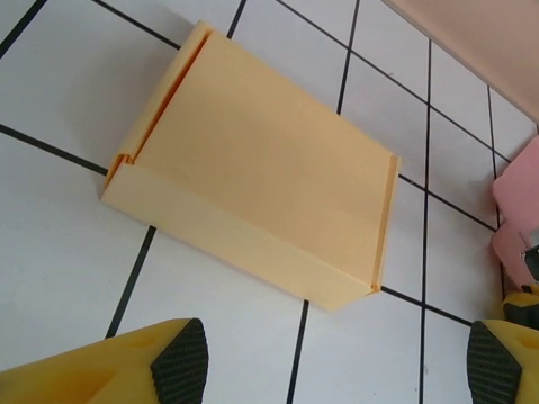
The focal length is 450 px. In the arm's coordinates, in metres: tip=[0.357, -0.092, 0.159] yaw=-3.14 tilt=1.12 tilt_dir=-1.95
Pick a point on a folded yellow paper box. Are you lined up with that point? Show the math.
Folded yellow paper box: pixel (255, 169)
Where the gripper would land, going straight down: (130, 387)
Gap right in the image ~ 0.027 m
Gap up in the image ~ 0.102 m
Image right, in the arm's axes = (cos(yaw), sin(yaw)) = (cos(-3.14), sin(-3.14)) = (-1.000, -0.002)
Image up, in the arm's axes = (-sin(yaw), cos(yaw)) = (0.002, -1.000)
Move = gap right * image right + gap up * image up = 0.027 * (-1.000, -0.002) + 0.102 * (0.002, -1.000) = (-0.027, -0.102) m
Goal = tip + move = (0.357, -0.092) + (-0.027, -0.102) = (0.330, -0.194) m
Length of the move = sqrt((-0.027)**2 + (-0.102)**2) = 0.106 m
Lined up (within 0.02 m)? 0.106 >= 0.02, so no
